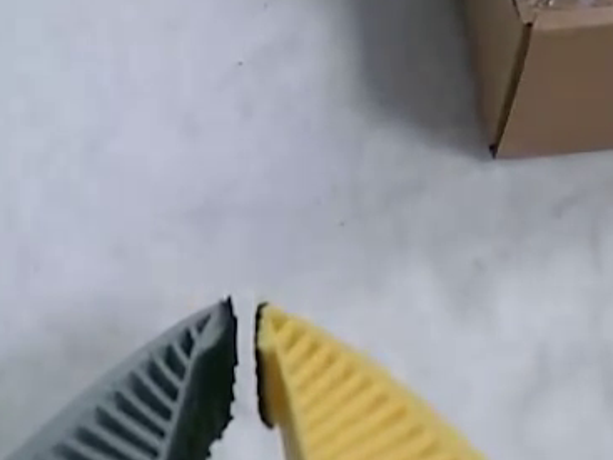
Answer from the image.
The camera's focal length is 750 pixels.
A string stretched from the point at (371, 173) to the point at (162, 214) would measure 5.8 cm.
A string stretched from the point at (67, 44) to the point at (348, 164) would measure 10.1 cm.
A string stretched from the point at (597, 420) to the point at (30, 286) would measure 14.2 cm.
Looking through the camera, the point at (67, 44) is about 23.5 cm away.
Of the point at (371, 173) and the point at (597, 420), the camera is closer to the point at (597, 420).
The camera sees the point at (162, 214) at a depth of 20.5 cm.
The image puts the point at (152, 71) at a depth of 22.7 cm.
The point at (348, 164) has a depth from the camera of 20.7 cm.
